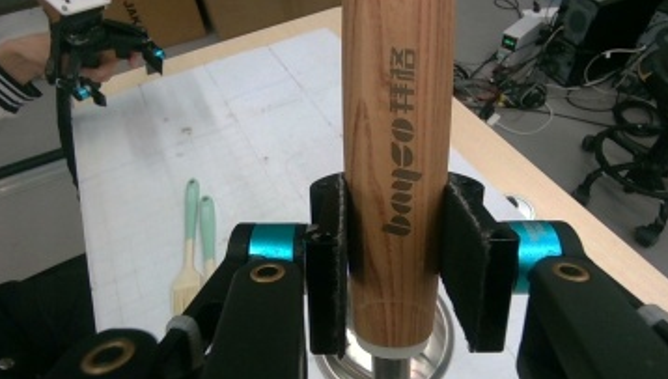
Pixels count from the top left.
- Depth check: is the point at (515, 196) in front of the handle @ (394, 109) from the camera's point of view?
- no
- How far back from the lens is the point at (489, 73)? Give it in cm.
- 175.1 centimetres.
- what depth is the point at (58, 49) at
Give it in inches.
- It's roughly 20.5 inches from the lens.
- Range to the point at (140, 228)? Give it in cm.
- About 54.2 centimetres.
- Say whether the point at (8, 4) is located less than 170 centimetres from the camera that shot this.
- no
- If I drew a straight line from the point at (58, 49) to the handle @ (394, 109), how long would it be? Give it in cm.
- Just about 58.7 centimetres.
